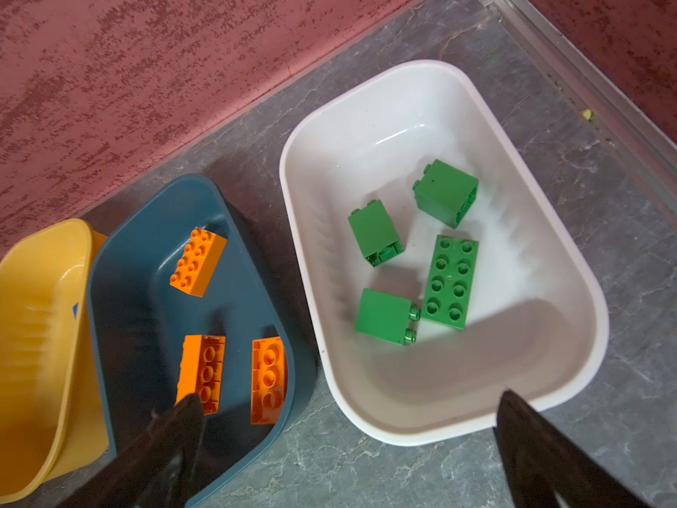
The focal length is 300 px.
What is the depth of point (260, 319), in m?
0.290
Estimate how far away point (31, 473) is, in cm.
30.3
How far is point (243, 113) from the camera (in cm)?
39.3
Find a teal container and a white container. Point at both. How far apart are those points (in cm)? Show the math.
Teal container: at (145, 316), depth ≈ 32.0 cm
White container: at (385, 122), depth ≈ 28.4 cm
Offset in the image plane ≈ 30.9 cm
Depth offset = 32.0 − 28.4 = 3.6 cm
Distance = √(offset in the image plane² + depth offset²) = √(30.9² + 3.6²) = 31.1 cm
